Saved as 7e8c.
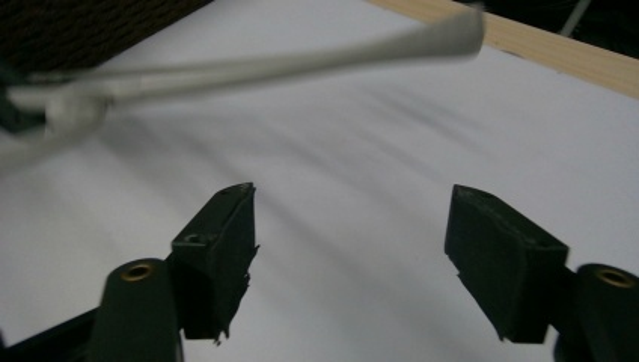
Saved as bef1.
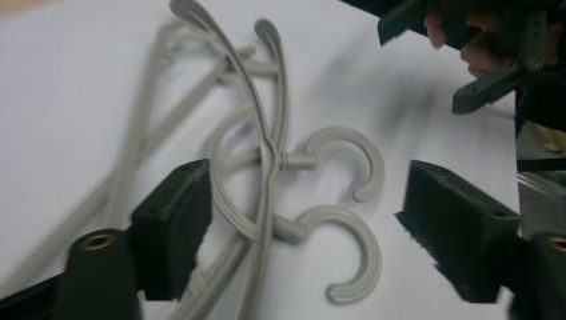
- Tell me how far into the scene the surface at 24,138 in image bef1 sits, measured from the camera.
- Around 8.2 in.
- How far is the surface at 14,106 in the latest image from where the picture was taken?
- Around 8.8 in.
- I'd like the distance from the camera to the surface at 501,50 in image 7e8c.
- Around 13.3 in.
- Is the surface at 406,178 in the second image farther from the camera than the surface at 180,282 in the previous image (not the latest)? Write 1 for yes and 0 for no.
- 1
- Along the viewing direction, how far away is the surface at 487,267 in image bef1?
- Around 2.7 in.
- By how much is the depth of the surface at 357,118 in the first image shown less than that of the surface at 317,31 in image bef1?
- 3.0 in.
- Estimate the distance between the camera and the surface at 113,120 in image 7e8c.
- Around 12.6 in.
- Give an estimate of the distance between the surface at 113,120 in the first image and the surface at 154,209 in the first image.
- Around 5.0 in.
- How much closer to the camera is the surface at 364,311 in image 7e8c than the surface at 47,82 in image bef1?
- 1.5 in.
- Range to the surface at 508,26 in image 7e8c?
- Around 15.6 in.
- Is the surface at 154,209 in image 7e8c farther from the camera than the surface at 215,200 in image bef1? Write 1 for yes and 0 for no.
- 1
